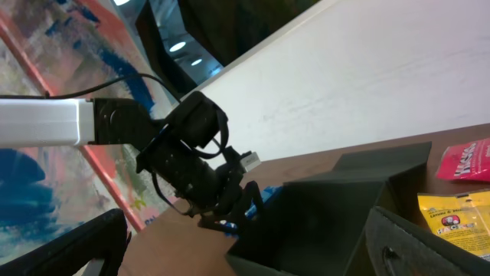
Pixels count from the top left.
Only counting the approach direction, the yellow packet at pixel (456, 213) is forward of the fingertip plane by 15.9 cm.
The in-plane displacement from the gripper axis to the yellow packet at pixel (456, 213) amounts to 25.4 cm to the right and 13.4 cm down.
